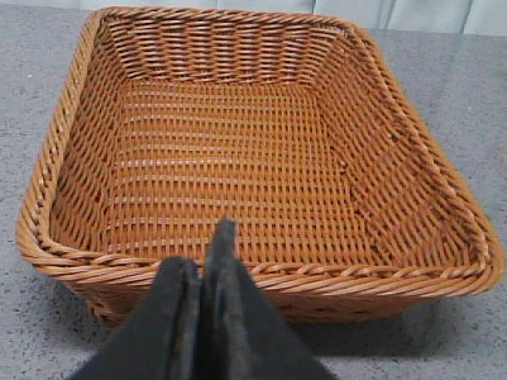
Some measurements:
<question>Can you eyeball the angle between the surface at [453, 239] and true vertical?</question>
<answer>26 deg</answer>
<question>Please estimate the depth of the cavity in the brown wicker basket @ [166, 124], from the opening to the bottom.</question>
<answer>5.8cm</answer>
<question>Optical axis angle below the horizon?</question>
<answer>35 deg</answer>
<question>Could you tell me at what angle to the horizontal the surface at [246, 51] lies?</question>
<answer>73 deg</answer>
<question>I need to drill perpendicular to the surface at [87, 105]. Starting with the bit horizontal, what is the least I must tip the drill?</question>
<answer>21 deg</answer>
